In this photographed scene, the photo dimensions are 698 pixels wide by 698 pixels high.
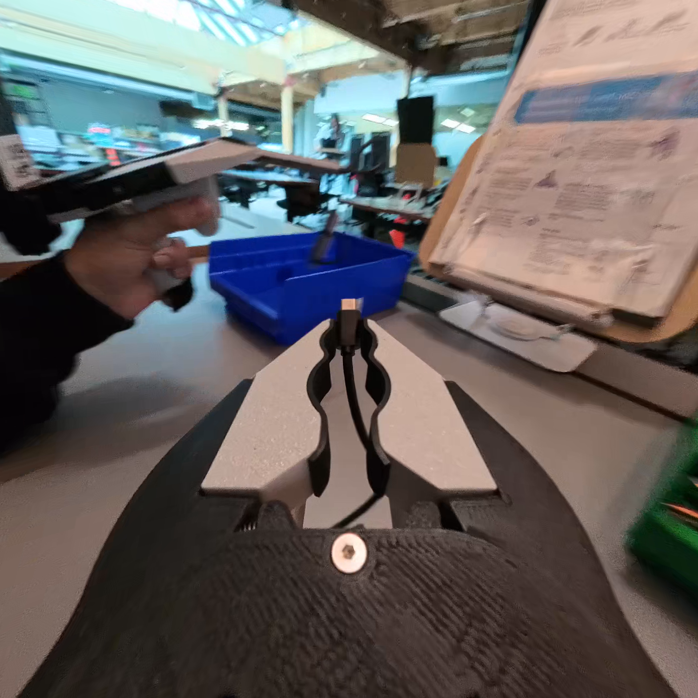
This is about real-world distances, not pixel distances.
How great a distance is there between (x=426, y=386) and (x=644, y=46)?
1.892ft

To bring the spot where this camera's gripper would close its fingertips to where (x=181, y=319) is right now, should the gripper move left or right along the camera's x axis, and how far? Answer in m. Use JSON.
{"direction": "left", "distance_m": 0.261}

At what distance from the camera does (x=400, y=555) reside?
4.9 cm

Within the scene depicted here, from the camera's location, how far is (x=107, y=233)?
21.7cm

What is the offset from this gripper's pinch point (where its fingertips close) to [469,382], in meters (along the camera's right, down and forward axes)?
(0.158, 0.059, 0.231)

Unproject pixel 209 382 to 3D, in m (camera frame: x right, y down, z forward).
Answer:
(-0.161, 0.038, 0.337)

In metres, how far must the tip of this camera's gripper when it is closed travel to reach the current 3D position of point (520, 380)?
0.34

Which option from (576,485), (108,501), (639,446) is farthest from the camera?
(639,446)

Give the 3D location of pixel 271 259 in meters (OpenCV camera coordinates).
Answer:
(-0.147, -0.169, 0.553)

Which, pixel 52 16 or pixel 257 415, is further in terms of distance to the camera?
pixel 52 16

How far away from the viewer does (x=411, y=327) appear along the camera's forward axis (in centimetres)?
50.7

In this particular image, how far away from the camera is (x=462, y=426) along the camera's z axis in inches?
3.08

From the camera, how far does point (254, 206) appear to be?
16.163ft

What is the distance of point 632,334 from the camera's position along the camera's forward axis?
33.4 centimetres

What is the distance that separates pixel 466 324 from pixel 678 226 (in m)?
0.27

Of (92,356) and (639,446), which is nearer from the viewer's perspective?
(639,446)

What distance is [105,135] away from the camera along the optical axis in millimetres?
4925

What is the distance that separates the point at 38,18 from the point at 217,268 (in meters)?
7.10

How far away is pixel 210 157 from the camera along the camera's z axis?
0.689 feet

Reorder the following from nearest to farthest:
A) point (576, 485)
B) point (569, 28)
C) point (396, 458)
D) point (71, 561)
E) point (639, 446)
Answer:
point (396, 458) < point (71, 561) < point (576, 485) < point (639, 446) < point (569, 28)

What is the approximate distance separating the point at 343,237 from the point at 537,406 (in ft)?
1.58

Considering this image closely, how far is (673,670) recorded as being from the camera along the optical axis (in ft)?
0.55

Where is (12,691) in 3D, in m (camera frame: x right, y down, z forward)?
(-0.159, 0.161, 0.138)

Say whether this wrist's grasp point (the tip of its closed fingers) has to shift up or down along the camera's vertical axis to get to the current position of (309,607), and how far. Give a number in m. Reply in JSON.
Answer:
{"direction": "down", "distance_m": 0.053}

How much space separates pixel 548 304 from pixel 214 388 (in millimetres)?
414

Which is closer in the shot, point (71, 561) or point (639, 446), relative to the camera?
point (71, 561)

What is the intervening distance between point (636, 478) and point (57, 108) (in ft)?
25.14
